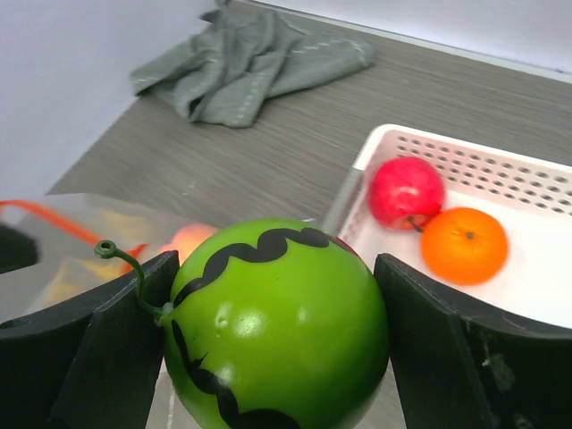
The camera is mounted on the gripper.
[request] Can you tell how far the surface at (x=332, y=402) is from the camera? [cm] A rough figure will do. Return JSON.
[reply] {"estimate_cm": 9}
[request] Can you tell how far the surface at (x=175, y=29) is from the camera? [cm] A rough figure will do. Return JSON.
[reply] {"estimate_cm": 71}
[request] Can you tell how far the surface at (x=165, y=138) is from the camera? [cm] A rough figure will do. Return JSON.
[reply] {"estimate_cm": 58}
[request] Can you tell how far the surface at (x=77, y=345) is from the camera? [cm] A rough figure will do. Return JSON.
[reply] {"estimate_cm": 8}
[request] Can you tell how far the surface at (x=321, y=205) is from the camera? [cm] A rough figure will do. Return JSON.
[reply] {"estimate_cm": 45}
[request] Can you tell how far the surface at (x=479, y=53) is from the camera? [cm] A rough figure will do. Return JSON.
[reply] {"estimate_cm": 51}
